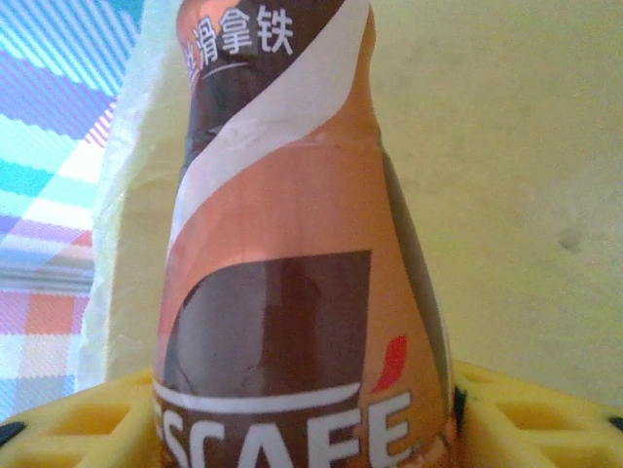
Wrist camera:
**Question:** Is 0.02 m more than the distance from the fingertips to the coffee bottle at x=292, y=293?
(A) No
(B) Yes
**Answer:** (A) No

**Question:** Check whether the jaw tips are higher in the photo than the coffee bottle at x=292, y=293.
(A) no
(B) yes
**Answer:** (A) no

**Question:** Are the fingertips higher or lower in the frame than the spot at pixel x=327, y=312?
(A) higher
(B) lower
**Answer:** (B) lower

